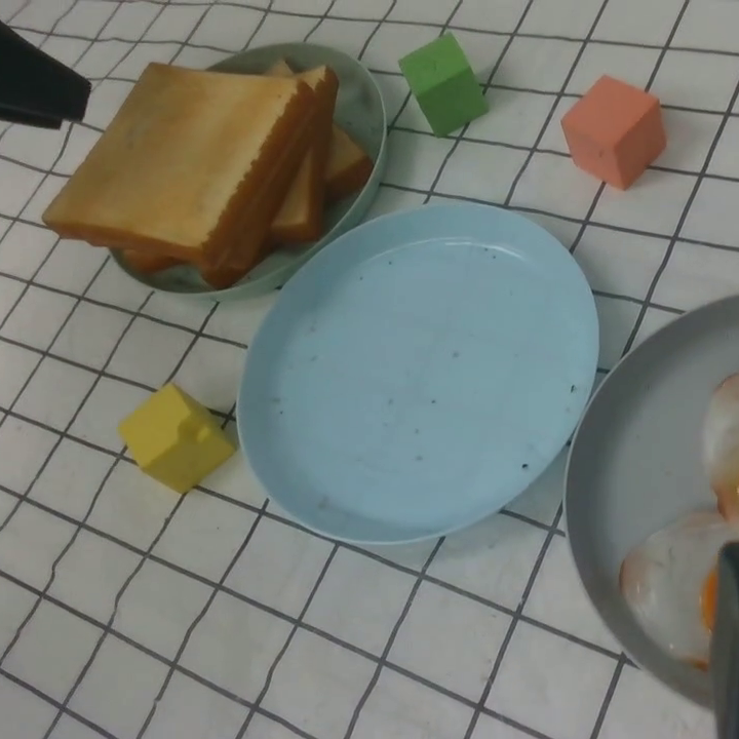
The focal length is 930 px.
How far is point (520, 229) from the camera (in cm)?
47.1
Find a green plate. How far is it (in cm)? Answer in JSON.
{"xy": [360, 106], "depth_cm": 55.8}
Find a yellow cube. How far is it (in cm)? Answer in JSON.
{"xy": [178, 442], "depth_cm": 45.2}
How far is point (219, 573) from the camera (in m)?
0.450
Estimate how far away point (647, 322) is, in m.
0.441
